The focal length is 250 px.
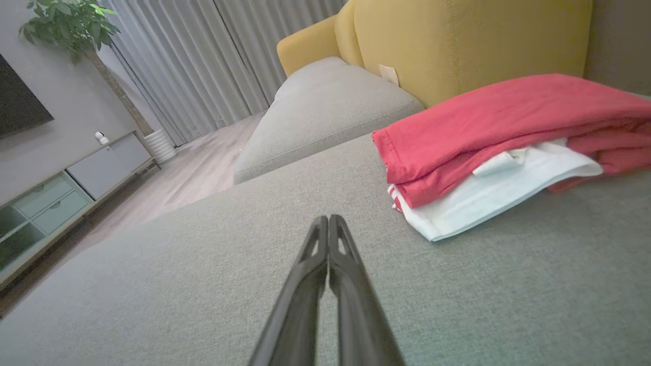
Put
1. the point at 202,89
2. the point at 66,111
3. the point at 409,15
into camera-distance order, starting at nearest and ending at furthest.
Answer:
the point at 409,15, the point at 66,111, the point at 202,89

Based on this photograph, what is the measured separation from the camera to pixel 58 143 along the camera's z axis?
87.39 inches

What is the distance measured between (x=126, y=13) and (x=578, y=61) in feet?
14.676

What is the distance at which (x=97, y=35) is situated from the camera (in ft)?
7.984

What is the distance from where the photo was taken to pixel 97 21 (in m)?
2.396

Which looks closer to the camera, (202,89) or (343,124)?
(343,124)

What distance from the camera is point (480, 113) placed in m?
0.215

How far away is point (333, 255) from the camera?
0.264ft

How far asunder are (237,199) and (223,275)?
16.7 centimetres

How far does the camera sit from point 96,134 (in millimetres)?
2628

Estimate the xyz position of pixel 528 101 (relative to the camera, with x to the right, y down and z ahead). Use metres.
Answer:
(0.171, -0.086, 0.207)

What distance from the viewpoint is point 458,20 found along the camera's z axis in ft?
1.521

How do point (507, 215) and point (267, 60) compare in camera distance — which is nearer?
point (507, 215)

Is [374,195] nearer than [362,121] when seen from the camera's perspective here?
Yes

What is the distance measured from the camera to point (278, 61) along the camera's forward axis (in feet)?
11.175

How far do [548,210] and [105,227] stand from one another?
258.1 cm

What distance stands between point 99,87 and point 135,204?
1.856 metres

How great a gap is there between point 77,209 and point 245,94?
248.3cm

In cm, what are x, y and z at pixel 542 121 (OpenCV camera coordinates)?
(15.8, -6.0, 17.7)

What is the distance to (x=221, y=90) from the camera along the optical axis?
11.645ft

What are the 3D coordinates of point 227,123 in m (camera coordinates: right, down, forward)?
(-1.502, -1.216, 3.793)

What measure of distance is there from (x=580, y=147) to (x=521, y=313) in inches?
5.25

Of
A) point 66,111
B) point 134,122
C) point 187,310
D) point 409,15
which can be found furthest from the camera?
point 134,122
